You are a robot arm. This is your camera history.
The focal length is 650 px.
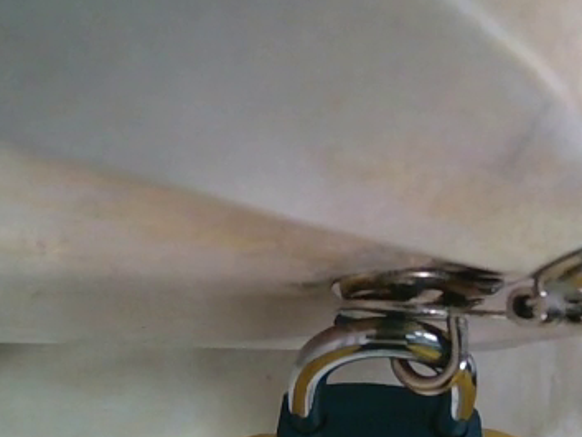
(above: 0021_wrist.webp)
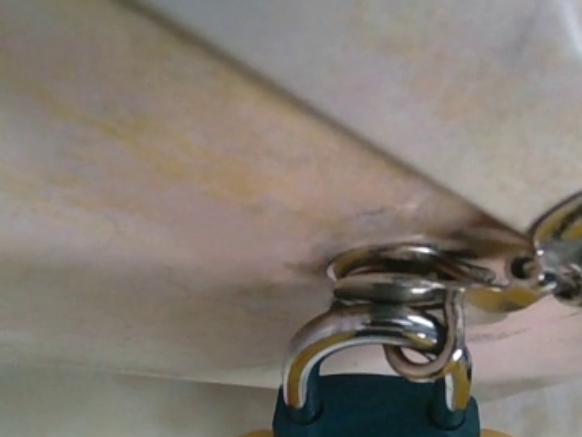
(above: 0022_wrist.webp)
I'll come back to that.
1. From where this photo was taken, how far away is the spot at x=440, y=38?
Looks like 42 mm.
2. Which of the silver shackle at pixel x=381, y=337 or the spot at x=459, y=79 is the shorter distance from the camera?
The spot at x=459, y=79 sits closer.
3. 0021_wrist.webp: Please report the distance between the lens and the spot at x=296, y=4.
I'd estimate 39 mm.
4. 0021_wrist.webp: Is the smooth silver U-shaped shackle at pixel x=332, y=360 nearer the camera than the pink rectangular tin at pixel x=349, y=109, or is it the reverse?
The pink rectangular tin is closest.
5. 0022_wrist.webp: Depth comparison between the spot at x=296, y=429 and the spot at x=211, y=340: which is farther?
The spot at x=211, y=340 is the farther one.
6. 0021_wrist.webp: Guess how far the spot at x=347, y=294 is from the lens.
Estimated at 71 mm.
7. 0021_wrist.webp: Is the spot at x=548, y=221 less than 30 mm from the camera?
no
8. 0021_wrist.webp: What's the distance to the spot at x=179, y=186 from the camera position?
It's about 53 mm away.
